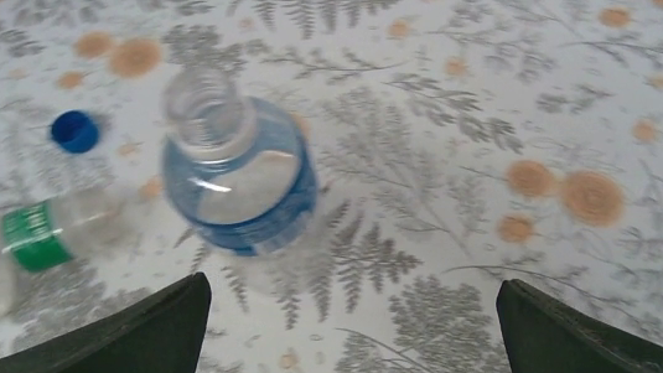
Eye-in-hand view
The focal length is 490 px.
**Swiping the wider bottle at (21, 247) toward the gripper: left or right, from the camera's view?**
right

**If you stood beside the camera facing the same way as the lens, which side is the wider bottle at (21, 247) on, right or left?**
left

